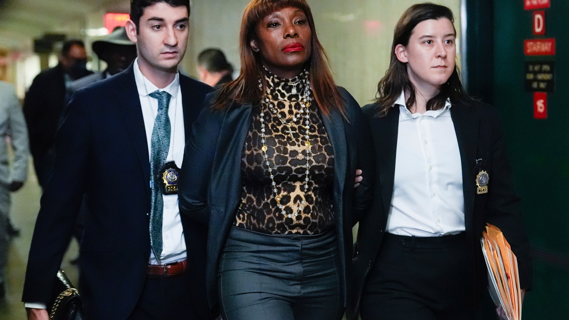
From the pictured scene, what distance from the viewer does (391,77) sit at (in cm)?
323

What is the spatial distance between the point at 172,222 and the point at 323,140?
70cm

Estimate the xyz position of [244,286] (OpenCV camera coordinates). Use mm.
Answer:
(-147, 467, 2516)

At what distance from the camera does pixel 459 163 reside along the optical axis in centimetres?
297

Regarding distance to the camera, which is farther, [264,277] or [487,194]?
[487,194]

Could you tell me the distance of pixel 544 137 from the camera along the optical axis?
4.04 metres

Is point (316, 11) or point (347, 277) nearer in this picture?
point (347, 277)

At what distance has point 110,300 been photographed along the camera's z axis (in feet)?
9.09

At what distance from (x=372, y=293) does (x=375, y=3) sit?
253cm

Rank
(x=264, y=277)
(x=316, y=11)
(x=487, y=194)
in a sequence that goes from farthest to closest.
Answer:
(x=316, y=11) > (x=487, y=194) > (x=264, y=277)

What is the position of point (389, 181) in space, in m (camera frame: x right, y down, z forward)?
(0.46, 0.09, 2.98)

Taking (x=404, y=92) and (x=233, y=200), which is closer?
(x=233, y=200)

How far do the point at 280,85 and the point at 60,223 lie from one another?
104cm

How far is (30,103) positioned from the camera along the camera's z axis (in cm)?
561

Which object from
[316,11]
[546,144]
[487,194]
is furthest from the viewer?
[316,11]

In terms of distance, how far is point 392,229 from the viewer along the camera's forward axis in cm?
298

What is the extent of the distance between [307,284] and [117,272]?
2.58ft

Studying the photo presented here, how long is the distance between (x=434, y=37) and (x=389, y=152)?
21.9 inches

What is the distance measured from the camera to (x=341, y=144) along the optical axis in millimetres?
2686

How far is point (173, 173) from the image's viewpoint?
2.79 meters

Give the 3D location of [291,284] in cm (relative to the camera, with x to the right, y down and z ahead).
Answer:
(3, 46, 254)

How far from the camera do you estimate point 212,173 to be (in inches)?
105

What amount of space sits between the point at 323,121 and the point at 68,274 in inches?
175
